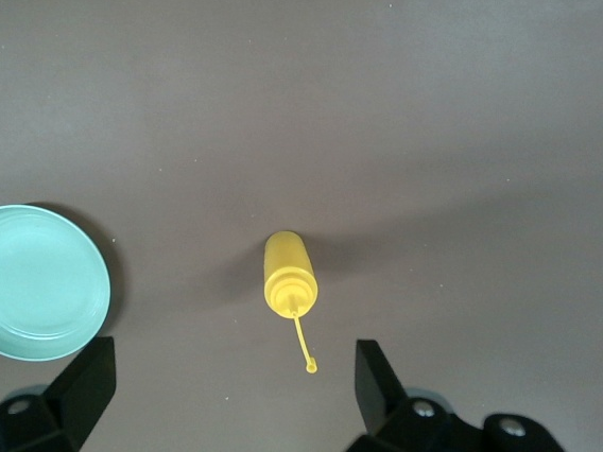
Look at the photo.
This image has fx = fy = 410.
Q: Along the line the hand is pointing, how far ahead of the fingertips does the mint-green plate at (26, 279) lie?
A: 33.8 cm or so.
Q: What lateral offset do the fingertips have to make up to be aligned with the mint-green plate at (26, 279)?
A: From here, 28.4 cm to the left.
